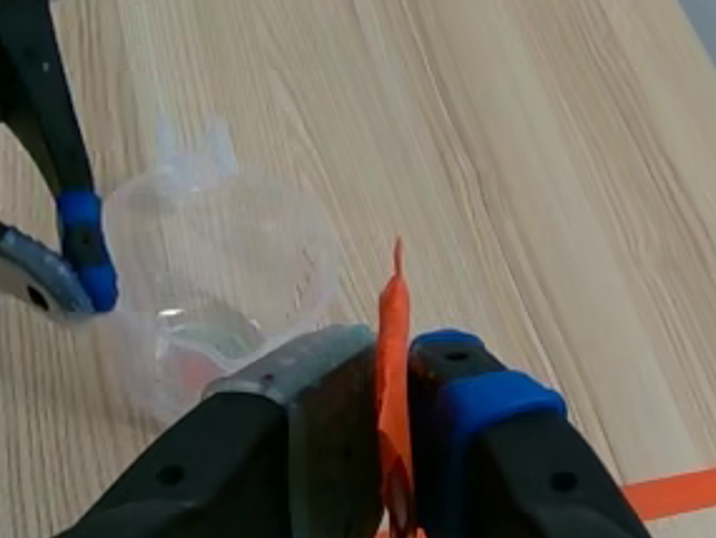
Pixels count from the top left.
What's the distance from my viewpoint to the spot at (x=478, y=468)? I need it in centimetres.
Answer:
The spot at (x=478, y=468) sits about 9.8 cm away.
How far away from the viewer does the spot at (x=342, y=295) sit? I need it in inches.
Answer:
Its depth is about 19.8 in.
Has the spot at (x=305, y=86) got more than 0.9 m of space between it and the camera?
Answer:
No.
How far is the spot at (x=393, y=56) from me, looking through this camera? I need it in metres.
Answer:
Its depth is about 0.610 m.
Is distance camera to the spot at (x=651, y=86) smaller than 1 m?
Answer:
Yes.
